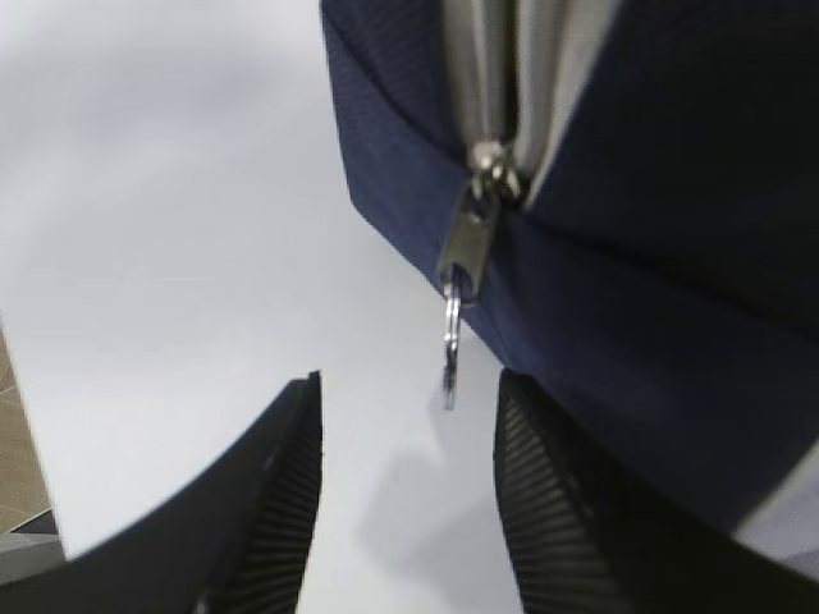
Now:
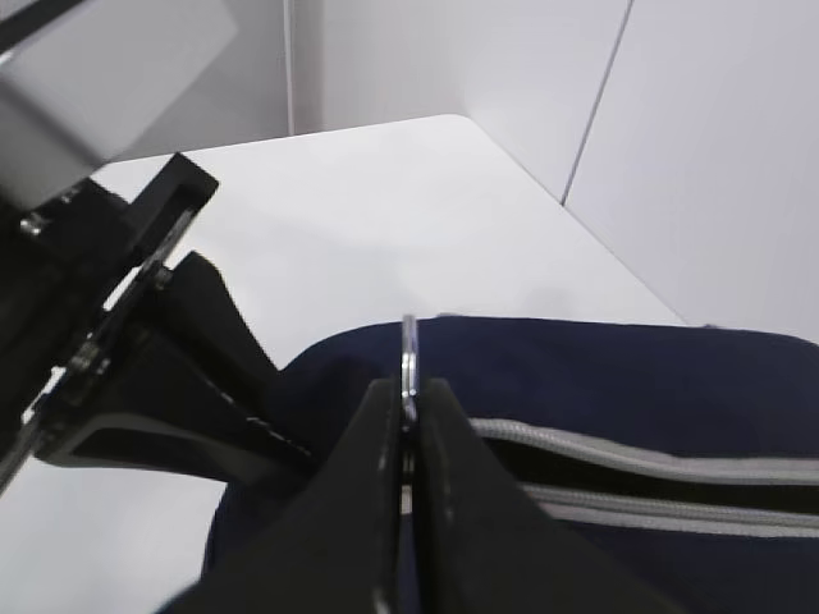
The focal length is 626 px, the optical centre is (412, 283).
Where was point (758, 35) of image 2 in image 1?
out of view
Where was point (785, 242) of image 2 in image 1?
out of view
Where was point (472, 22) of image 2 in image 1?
out of view
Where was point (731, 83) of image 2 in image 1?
out of view
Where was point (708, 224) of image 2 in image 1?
out of view
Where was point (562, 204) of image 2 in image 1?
out of view
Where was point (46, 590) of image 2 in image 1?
[169, 83]
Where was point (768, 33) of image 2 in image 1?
out of view
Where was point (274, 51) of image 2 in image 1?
out of view
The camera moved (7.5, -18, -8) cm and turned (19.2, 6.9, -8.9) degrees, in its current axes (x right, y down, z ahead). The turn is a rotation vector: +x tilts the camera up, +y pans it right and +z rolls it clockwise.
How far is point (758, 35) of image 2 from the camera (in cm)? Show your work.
Same point in image 1: out of view, so can't triangulate
Depth by eye ≈ 42.5 cm
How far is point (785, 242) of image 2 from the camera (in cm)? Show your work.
Same point in image 1: out of view, so can't triangulate
Depth by eye ≈ 44.7 cm
